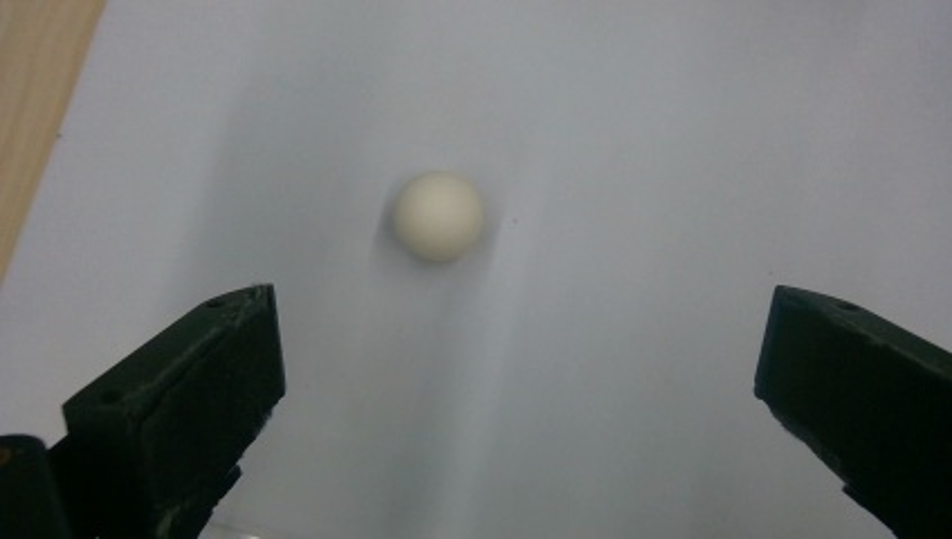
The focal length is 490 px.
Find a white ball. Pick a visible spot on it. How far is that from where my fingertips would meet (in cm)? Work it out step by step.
Where the fingertips would meet: pixel (517, 302), depth ≈ 11.4 cm
White ball: pixel (438, 209), depth ≈ 20.7 cm
Ahead = object depth - fingertip depth = 20.7 - 11.4 = 9.3 cm
Right of the fingertips ≈ -2.5 cm
Down from the fingertips ≈ -3.3 cm
Distance = √(ahead² + right² + down²) = √(9.3² + (-2.5)² + (-3.3)²) = 10.2 cm
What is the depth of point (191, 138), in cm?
25.6
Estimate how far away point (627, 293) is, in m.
0.24
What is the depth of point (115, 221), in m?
0.25
